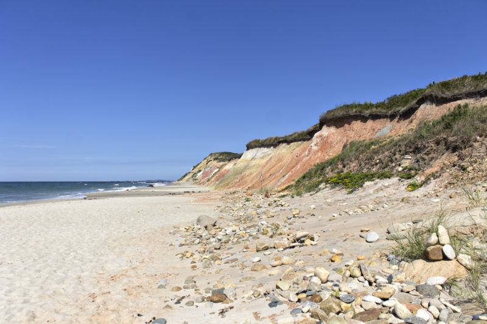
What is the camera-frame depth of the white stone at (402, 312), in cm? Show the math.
Edge pixels: (395, 304), (408, 317)
Actual span across the line of sight: about 20.2 cm
Span in pixels = sqrt((408 - 395)^2 + (317 - 304)^2) = 18 px
Focal length: about 270 px
Distance from the camera = focal length * actual span / span in pixels = 270 * 20.2 / 18 = 303.0 cm
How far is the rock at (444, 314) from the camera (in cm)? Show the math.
Edge pixels: (446, 308), (442, 321)
Actual span across the line of sight: about 14.6 cm
Span in pixels = sqrt((446 - 442)^2 + (321 - 308)^2) = 14 px
Distance from the camera = focal length * actual span / span in pixels = 270 * 14.6 / 14 = 281.6 cm
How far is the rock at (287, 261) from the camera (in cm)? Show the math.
Edge pixels: (280, 260), (295, 261)
Actual span across the line of sight: about 29.5 cm
Span in pixels = sqrt((295 - 280)^2 + (261 - 260)^2) = 15 px
Distance from the camera = focal length * actual span / span in pixels = 270 * 29.5 / 15 = 531.0 cm
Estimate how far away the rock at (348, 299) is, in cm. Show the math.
Edge pixels: (339, 297), (355, 299)
Actual span across the line of sight: about 20.3 cm
Span in pixels = sqrt((355 - 339)^2 + (299 - 297)^2) = 16 px
Distance from the camera = focal length * actual span / span in pixels = 270 * 20.3 / 16 = 342.6 cm
